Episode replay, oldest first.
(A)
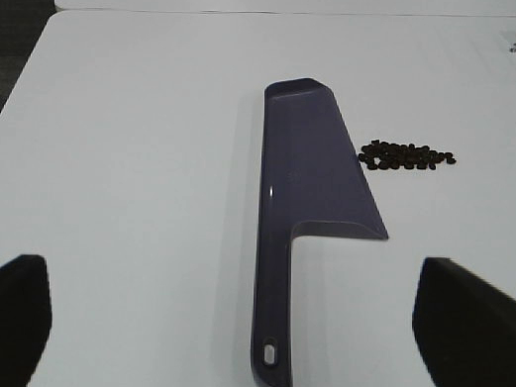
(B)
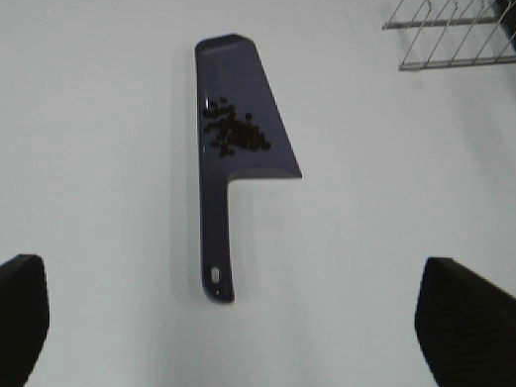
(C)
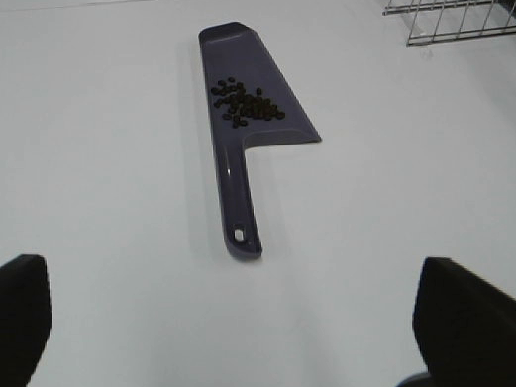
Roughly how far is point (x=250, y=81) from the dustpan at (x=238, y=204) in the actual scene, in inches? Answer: 7.4 in
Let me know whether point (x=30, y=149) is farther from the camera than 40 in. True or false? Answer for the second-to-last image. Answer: false
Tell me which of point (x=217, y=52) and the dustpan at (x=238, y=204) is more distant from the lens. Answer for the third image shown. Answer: point (x=217, y=52)
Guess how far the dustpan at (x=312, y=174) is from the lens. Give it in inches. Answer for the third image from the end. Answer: 18.9 in
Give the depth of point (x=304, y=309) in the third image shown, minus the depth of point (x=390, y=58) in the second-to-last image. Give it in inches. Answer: -10.6 in
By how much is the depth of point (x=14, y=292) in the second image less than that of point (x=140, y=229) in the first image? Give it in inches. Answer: 13.1 in
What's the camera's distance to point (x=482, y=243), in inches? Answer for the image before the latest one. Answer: 21.5 in
